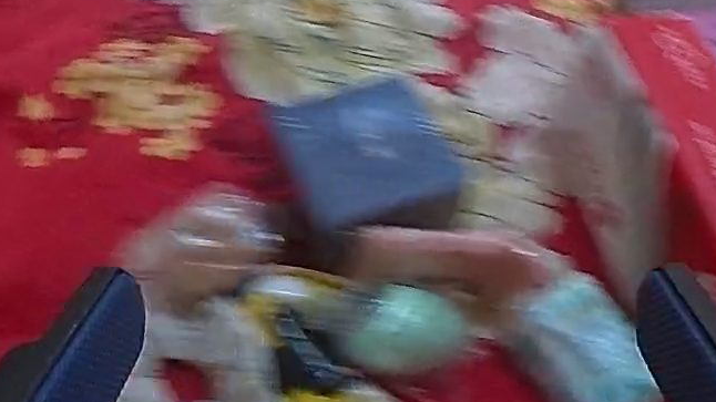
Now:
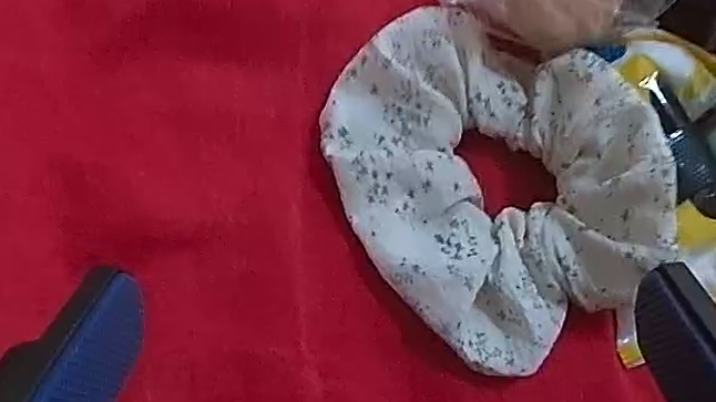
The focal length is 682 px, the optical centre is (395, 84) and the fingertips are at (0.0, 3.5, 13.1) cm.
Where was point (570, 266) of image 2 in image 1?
out of view
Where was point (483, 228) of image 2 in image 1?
out of view
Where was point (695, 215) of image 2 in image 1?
[309, 396]
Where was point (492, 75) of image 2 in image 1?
[170, 320]
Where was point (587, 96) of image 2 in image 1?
[214, 330]
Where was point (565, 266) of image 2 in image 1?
out of view
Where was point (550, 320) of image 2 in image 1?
out of view
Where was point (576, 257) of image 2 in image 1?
out of view
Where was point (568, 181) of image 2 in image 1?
[215, 385]
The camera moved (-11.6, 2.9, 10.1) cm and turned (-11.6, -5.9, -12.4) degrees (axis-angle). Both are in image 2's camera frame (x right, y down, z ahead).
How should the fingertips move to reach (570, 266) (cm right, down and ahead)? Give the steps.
Match in image 1: out of view, so can't triangulate
Depth ≈ 17.9 cm
Right of the camera ≈ 4.8 cm
Down from the camera ≈ 5.0 cm
From the fingertips = (right, down, depth) - fingertips = (4.8, 5.0, 17.9) - (0.0, 3.5, 13.1) = (4.8, 1.5, 4.8) cm
Between the fingers? no
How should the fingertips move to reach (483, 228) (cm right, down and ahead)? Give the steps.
Match in image 1: out of view, so can't triangulate
Depth ≈ 18.5 cm
Right of the camera = (x - centre x) * depth / focal length = (483 - 395) * 18.5 / 682 = 2.4 cm
Down from the camera = (y - centre y) * depth / focal length = (228 - 84) * 18.5 / 682 = 3.9 cm
From the fingertips = (right, down, depth) - fingertips = (2.4, 3.9, 18.5) - (0.0, 3.5, 13.1) = (2.4, 0.4, 5.4) cm
Between the fingers? no
